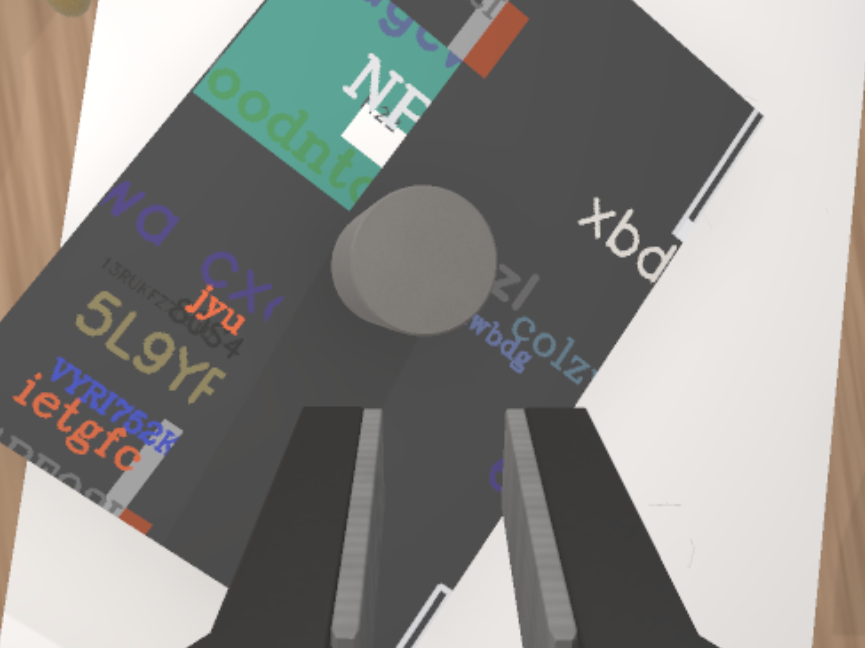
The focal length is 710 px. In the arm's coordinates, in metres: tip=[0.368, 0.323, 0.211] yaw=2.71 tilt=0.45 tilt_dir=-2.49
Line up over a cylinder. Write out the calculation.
Cylinder: at (416, 261)
Going straight down, the gripper lands at: (337, 356)
Offset right in the image ≈ 0.014 m
Offset up in the image ≈ 0.027 m
Image right, in the arm's axes = (cos(yaw), sin(yaw)) = (cos(2.71), sin(2.71)) = (-0.908, 0.418)
Image up, in the arm's axes = (-sin(yaw), cos(yaw)) = (-0.418, -0.908)
Move = offset right × image right + offset up × image up = 0.014 × (-0.908, 0.418) + 0.027 × (-0.418, -0.908) = (-0.024, -0.019) m
New position = tip + move = (0.368, 0.323) + (-0.024, -0.019) = (0.344, 0.304) m
Length of the move = √((-0.024)² + (-0.019)²) = 0.031 m
Lined up to begin with (within 0.02 m)? 0.031 ≥ 0.02, so no
